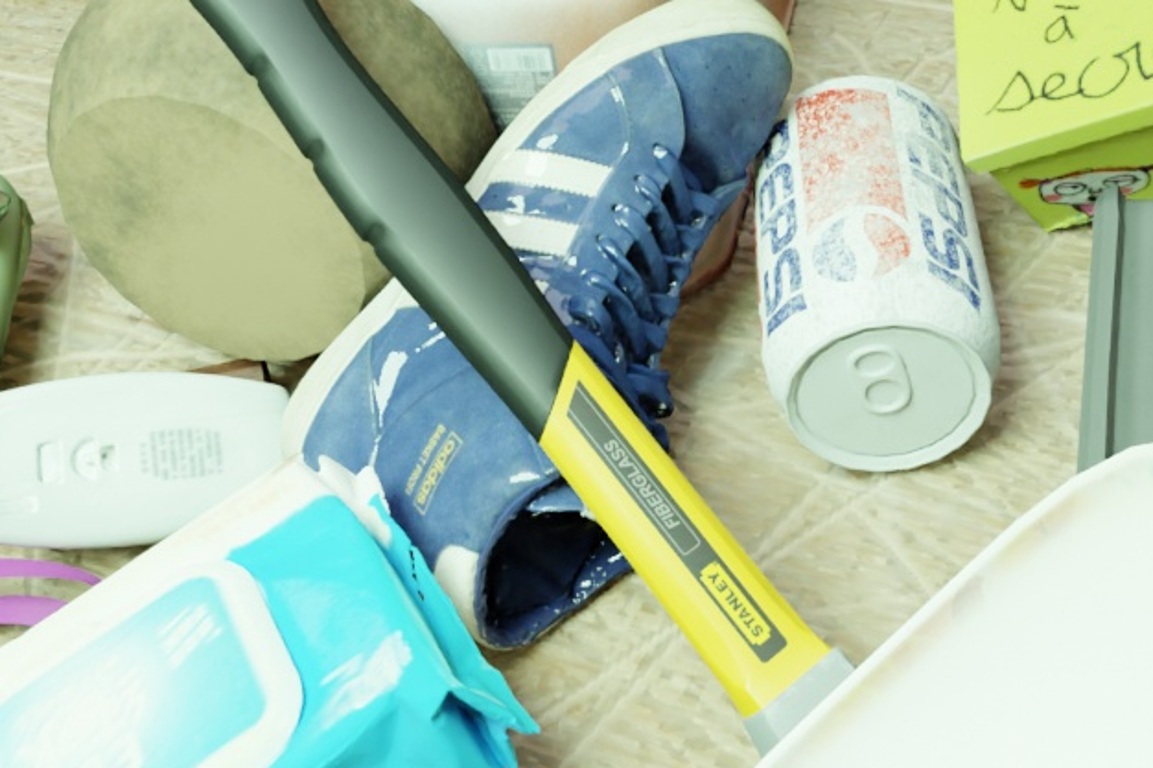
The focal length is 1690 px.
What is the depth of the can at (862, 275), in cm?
59.0
